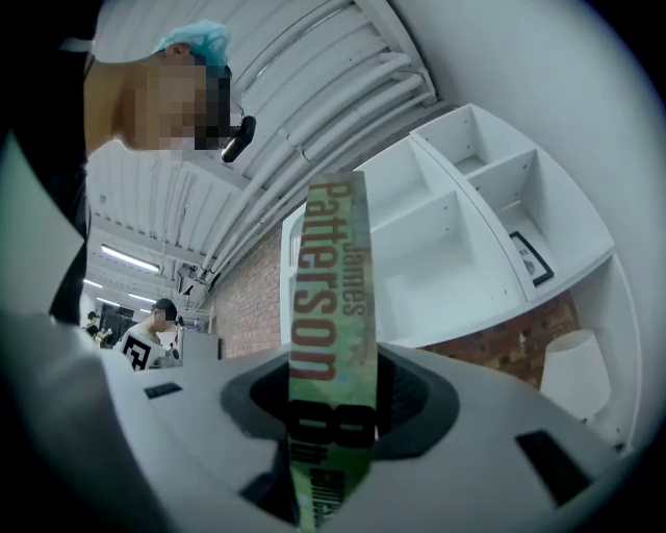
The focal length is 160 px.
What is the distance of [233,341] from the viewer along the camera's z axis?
1.607 metres

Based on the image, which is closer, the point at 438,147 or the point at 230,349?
the point at 438,147

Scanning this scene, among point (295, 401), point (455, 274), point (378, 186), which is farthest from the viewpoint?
point (378, 186)

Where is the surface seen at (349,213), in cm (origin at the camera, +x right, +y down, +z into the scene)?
(0.9, -3.3, 10.1)

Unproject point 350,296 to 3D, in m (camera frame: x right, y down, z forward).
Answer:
(0.008, 0.018, 0.083)

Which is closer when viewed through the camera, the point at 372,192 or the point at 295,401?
the point at 295,401

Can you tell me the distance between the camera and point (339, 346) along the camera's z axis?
0.073 meters

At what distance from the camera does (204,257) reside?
2522mm

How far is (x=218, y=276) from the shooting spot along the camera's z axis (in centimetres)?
270.5

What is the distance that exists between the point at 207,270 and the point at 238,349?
1.615 m

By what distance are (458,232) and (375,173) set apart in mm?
403

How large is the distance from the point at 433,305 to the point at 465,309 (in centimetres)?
10.8

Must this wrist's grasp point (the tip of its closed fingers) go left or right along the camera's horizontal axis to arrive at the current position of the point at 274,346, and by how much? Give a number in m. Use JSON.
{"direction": "left", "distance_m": 0.455}

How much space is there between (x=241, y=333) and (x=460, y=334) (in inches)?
74.11

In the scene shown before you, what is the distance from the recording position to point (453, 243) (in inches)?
19.27

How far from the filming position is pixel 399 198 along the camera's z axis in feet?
2.293

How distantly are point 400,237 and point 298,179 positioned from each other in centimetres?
114.8

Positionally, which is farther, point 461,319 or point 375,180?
point 375,180

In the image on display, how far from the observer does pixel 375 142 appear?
104.5 centimetres

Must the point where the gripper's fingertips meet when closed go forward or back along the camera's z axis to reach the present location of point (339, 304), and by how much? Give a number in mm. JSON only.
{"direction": "back", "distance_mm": 24}

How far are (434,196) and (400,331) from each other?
457mm

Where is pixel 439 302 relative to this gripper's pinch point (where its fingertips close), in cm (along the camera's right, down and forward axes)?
(36.4, 8.0, 36.4)

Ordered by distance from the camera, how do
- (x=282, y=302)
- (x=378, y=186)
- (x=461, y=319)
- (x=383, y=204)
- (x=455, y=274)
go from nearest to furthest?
(x=461, y=319) < (x=455, y=274) < (x=282, y=302) < (x=378, y=186) < (x=383, y=204)

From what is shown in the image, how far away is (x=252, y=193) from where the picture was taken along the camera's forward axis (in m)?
1.236

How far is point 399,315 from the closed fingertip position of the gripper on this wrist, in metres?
0.520

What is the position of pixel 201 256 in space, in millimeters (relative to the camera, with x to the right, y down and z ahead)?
(-2560, -133, 2487)

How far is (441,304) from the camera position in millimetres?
464
